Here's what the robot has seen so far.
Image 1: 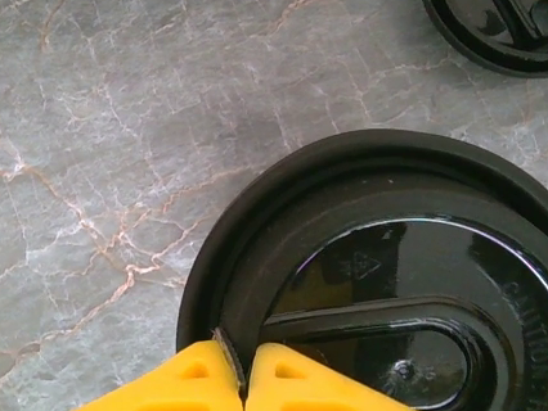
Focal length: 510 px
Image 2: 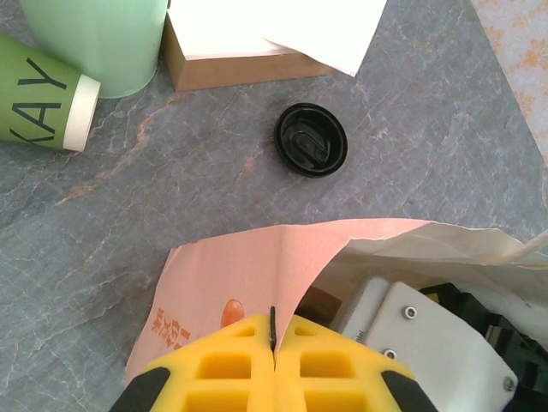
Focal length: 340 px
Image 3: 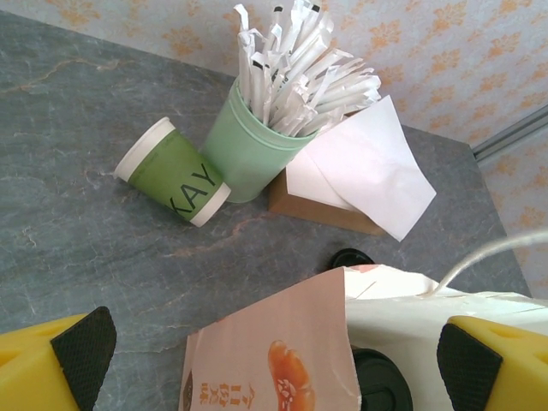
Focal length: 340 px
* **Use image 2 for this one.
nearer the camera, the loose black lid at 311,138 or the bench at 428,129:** loose black lid
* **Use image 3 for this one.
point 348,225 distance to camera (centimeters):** 52
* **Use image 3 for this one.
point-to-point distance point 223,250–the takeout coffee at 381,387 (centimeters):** 23
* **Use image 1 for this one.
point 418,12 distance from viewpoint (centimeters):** 21
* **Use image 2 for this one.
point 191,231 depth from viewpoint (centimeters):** 33
